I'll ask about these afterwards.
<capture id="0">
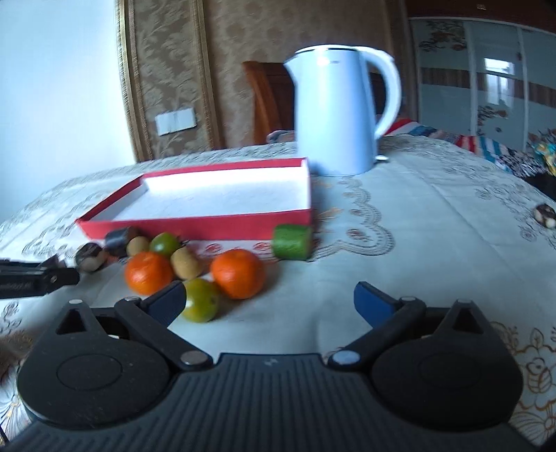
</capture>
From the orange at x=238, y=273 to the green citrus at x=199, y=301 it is four centimetres.
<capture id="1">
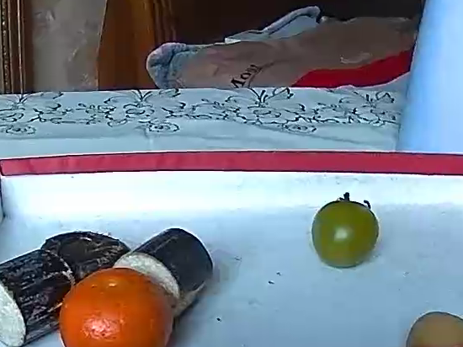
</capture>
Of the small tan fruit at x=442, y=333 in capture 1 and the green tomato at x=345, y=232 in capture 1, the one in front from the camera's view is the small tan fruit.
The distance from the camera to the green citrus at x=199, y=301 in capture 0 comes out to seventeen centimetres.
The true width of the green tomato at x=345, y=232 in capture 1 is four centimetres.
